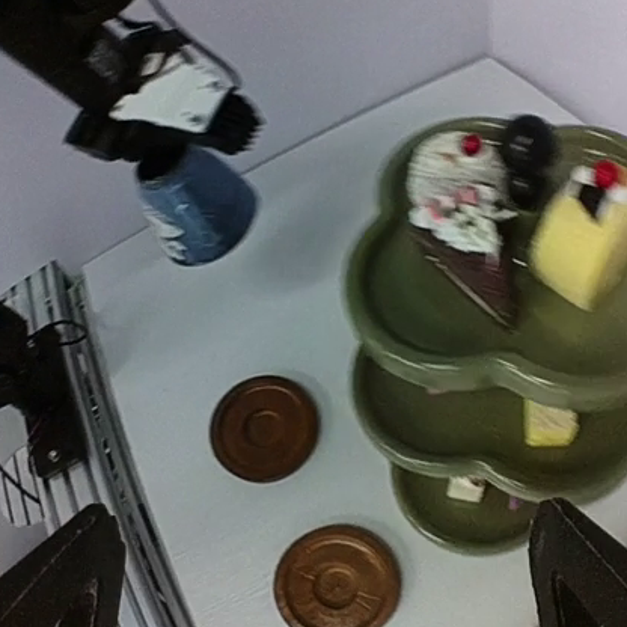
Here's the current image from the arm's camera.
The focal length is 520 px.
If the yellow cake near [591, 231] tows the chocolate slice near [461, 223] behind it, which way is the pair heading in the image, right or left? right
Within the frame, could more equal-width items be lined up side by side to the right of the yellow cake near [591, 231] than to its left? no
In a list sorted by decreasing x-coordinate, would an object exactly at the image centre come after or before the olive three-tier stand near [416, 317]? after
